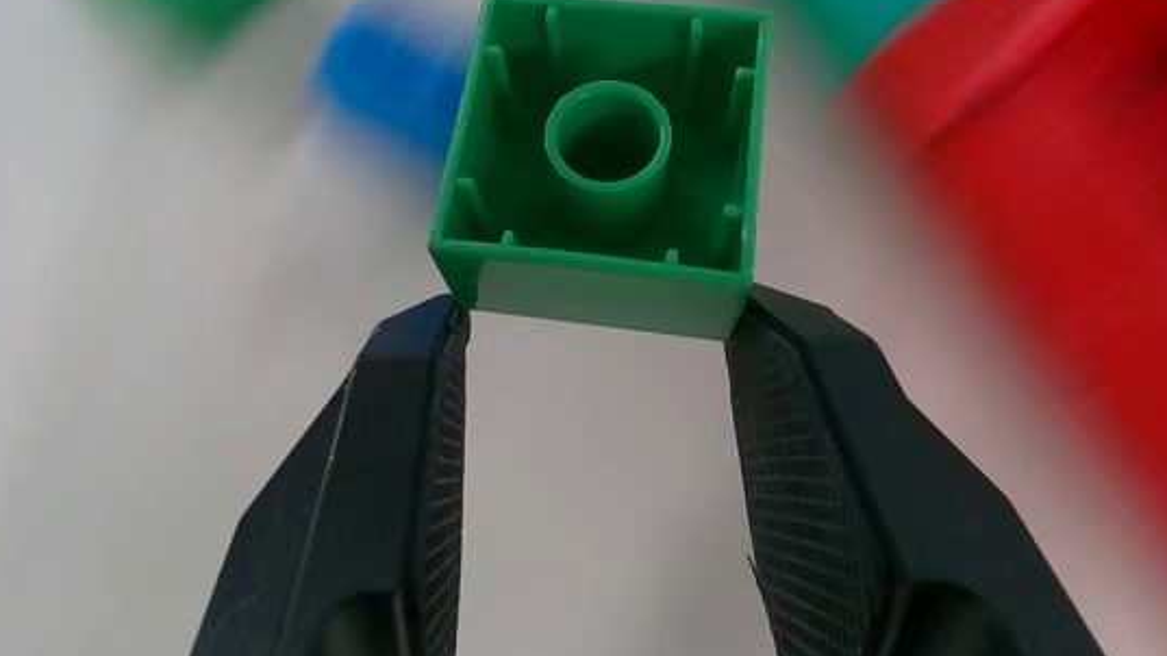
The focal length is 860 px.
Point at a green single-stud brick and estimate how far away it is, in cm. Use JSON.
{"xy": [561, 170], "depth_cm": 8.8}
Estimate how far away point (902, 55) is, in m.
0.130
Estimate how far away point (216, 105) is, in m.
0.169
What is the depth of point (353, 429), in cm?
6.9
